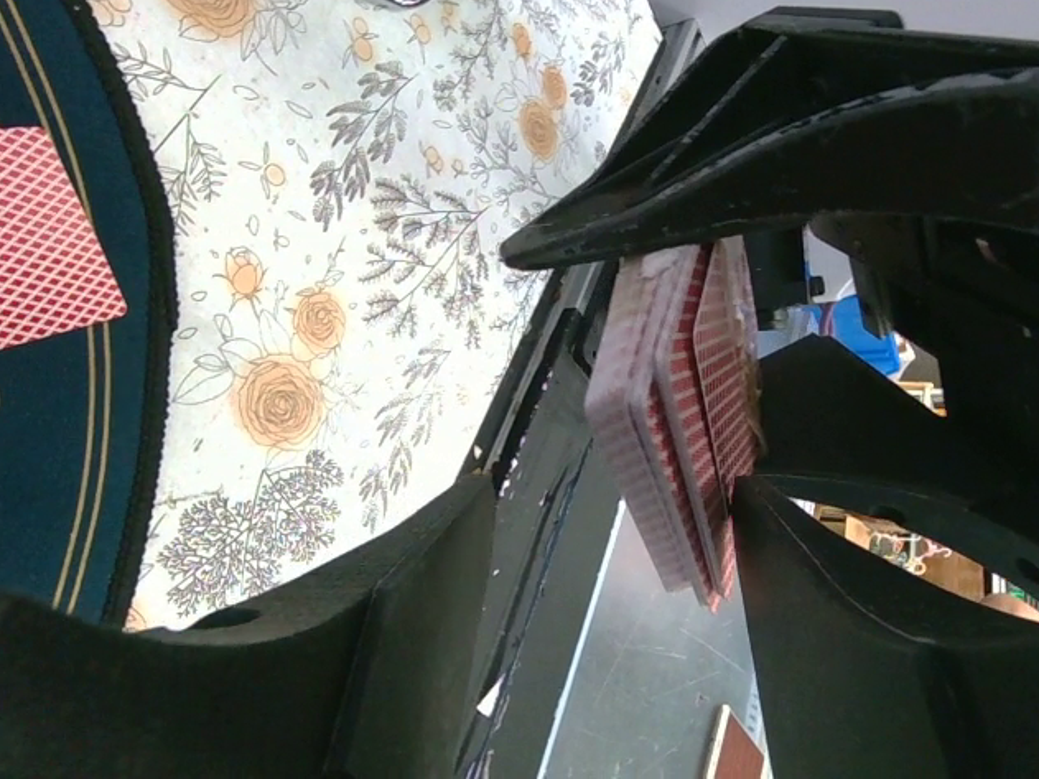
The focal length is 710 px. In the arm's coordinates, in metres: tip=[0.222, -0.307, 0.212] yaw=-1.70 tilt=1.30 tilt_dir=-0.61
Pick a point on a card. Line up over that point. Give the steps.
Card: at (18, 275)
Spot straight below the gripper: (615, 480)
Gap right in the image ≈ -0.043 m
Gap up in the image ≈ 0.064 m
Image right, in the arm's axes = (cos(yaw), sin(yaw)) = (cos(-1.70), sin(-1.70)) = (-0.129, -0.992)
Image up, in the arm's axes = (-sin(yaw), cos(yaw)) = (0.992, -0.129)
Move = gap right * image right + gap up * image up = -0.043 * (-0.129, -0.992) + 0.064 * (0.992, -0.129) = (0.069, 0.034) m
Target = tip + move = (0.222, -0.307) + (0.069, 0.034) = (0.291, -0.273) m
Length of the move = sqrt(0.069^2 + 0.034^2) = 0.077 m
Already lined up (within 0.02 m)? 0.077 >= 0.02, so no
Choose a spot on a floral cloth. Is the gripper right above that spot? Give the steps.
Floral cloth: at (368, 129)
Spot straight below the gripper: (615, 480)
Gap right in the image ≈ 0.086 m (measured in the arm's xy plane; from this camera angle, the point appears left of the landing spot)
Gap up in the image ≈ 0.176 m
Image right, in the arm's axes = (cos(yaw), sin(yaw)) = (cos(-1.70), sin(-1.70)) = (-0.129, -0.992)
Image up, in the arm's axes = (-sin(yaw), cos(yaw)) = (0.992, -0.129)
Move = gap right * image right + gap up * image up = 0.086 * (-0.129, -0.992) + 0.176 * (0.992, -0.129) = (0.163, -0.108) m
Target = tip + move = (0.222, -0.307) + (0.163, -0.108) = (0.385, -0.415) m
Length of the move = sqrt(0.163^2 + (-0.108)^2) = 0.196 m
Lined up (within 0.02 m)? 0.196 >= 0.02, so no
